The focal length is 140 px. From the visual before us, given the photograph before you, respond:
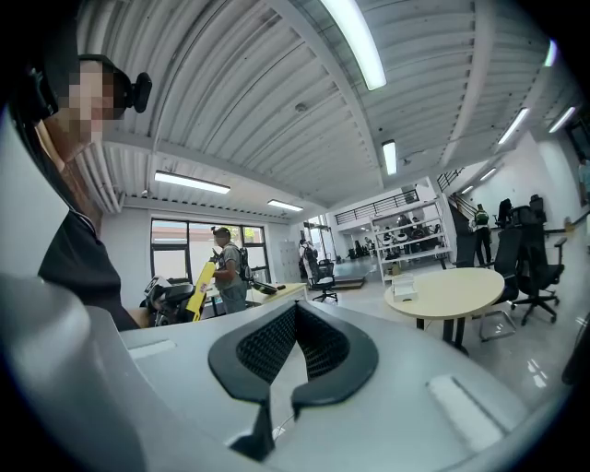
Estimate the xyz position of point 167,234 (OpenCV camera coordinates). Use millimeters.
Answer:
(-3118, 108, 2636)

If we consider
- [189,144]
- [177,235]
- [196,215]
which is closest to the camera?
[189,144]

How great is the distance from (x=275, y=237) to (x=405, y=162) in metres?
4.492

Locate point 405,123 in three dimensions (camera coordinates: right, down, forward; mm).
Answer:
(1745, -1726, 1552)

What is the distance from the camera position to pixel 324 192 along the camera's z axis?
390.3cm

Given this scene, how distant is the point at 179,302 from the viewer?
0.777ft

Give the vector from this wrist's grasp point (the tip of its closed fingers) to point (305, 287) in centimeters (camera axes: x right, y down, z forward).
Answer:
(16.1, 93.1, 218.6)

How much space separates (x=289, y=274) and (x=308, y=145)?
394.0cm

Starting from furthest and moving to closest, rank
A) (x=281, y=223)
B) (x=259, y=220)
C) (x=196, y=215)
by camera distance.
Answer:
(x=281, y=223), (x=259, y=220), (x=196, y=215)

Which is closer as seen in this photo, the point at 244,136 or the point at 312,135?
the point at 244,136

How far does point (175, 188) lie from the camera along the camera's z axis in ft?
7.266

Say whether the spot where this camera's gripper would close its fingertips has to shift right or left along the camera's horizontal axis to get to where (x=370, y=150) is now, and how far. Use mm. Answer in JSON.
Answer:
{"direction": "right", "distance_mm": 1251}

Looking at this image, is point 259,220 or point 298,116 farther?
point 259,220

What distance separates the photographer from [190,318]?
23.7cm

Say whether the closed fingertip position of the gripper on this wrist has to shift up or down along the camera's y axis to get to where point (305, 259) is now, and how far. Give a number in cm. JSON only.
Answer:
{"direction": "down", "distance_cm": 93.8}

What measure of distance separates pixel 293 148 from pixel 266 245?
3.675 m

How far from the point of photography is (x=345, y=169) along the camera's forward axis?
2.858m

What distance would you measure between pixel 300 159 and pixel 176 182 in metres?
2.008

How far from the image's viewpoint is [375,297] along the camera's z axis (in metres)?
2.696

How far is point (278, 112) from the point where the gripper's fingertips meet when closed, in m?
1.939

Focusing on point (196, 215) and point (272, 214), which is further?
point (272, 214)

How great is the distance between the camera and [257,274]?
453.0cm

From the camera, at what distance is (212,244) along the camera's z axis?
11.609 ft

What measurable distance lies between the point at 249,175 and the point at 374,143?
2328 mm

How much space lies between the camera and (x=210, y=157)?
1737 mm

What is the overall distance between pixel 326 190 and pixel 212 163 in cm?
295.3

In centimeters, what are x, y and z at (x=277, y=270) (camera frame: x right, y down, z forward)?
(-64.0, 138.0, 461.0)
